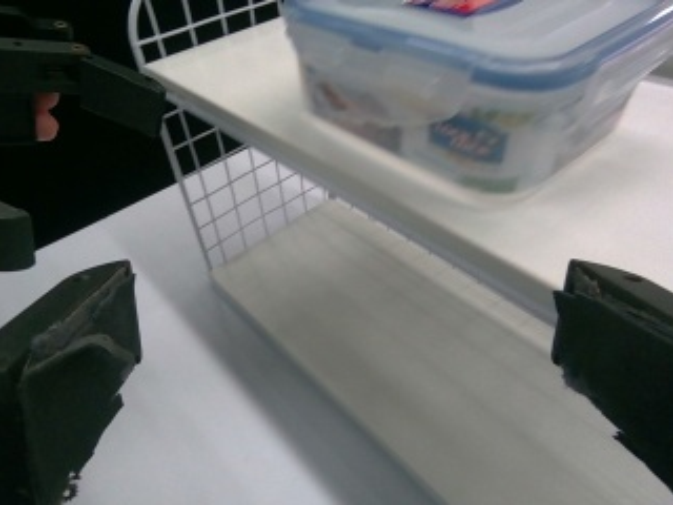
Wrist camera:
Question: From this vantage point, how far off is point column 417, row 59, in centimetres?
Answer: 14.1

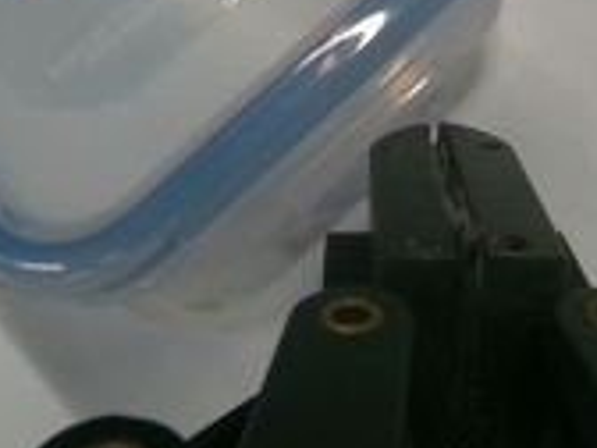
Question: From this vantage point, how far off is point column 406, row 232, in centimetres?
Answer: 8.1

